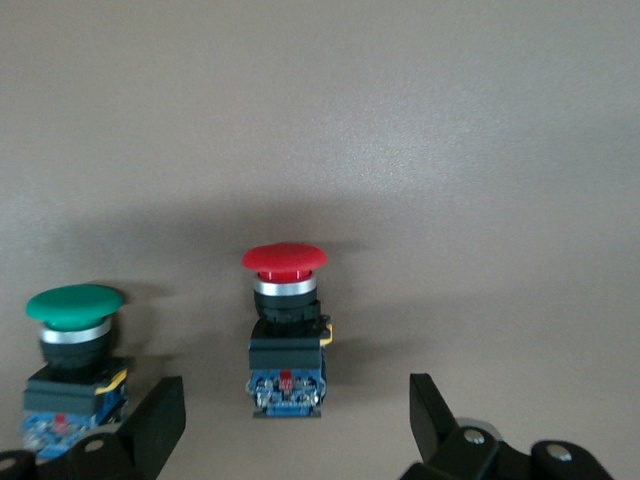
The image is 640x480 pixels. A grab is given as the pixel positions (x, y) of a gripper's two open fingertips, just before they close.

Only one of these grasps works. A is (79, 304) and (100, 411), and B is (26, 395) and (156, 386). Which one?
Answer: B

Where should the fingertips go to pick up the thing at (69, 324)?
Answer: [[33, 355], [146, 363]]

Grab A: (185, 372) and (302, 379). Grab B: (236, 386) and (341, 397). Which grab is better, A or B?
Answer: B

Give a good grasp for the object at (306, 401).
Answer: [[233, 325], [353, 321]]

